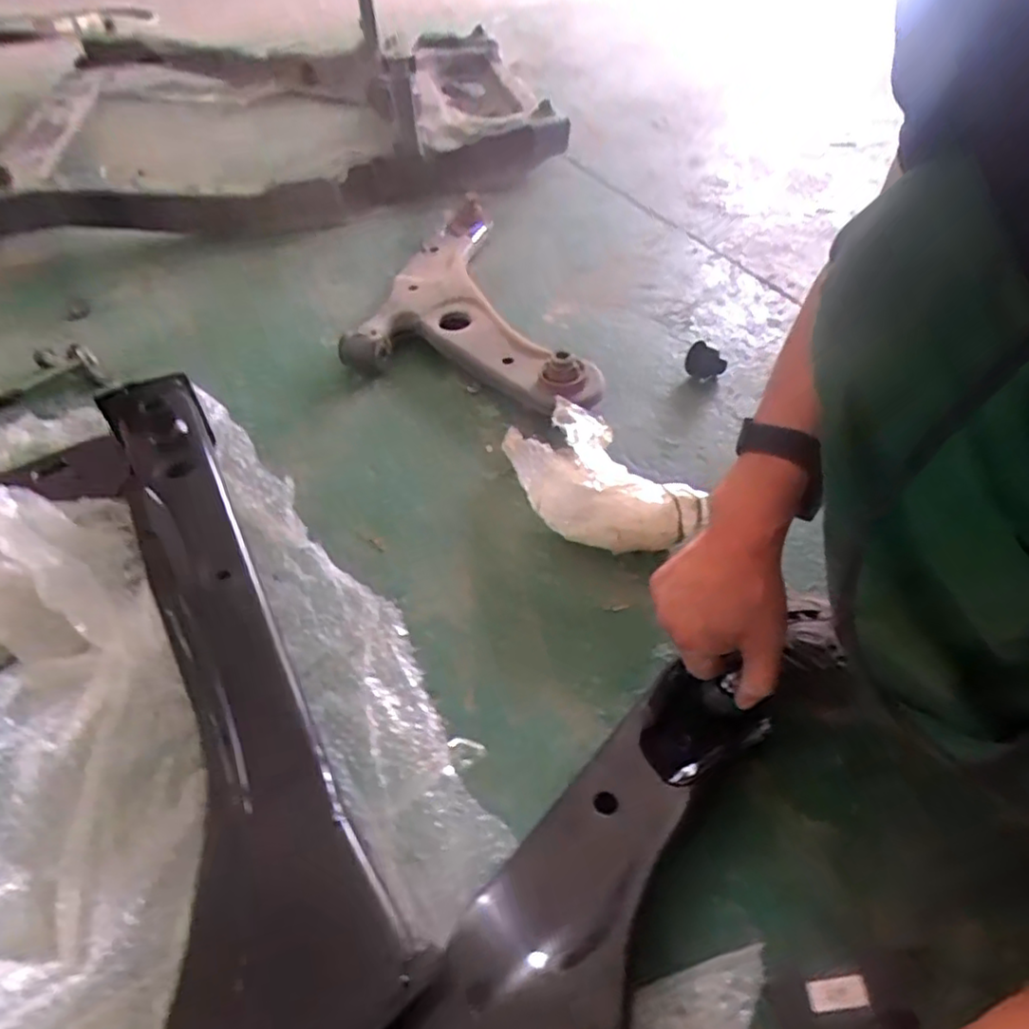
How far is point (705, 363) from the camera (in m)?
0.83
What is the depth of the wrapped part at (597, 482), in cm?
67.5
